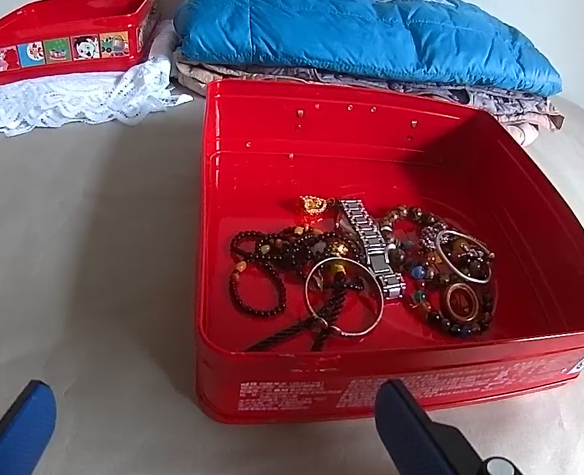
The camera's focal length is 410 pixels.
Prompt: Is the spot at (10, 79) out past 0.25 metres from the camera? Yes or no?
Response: Yes.

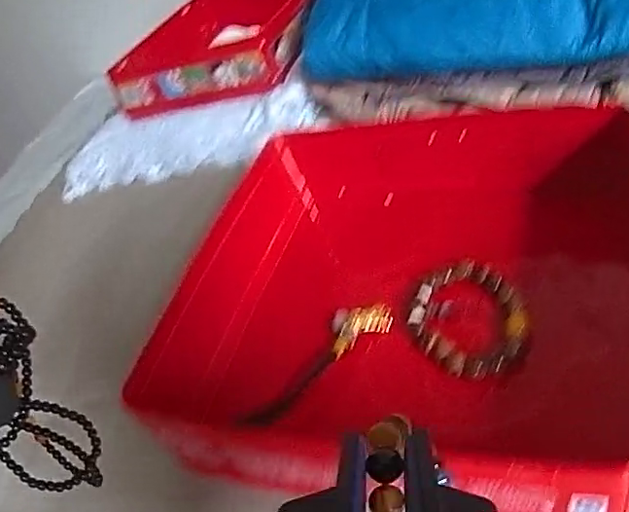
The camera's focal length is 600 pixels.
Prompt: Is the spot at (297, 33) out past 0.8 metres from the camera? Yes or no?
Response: No.

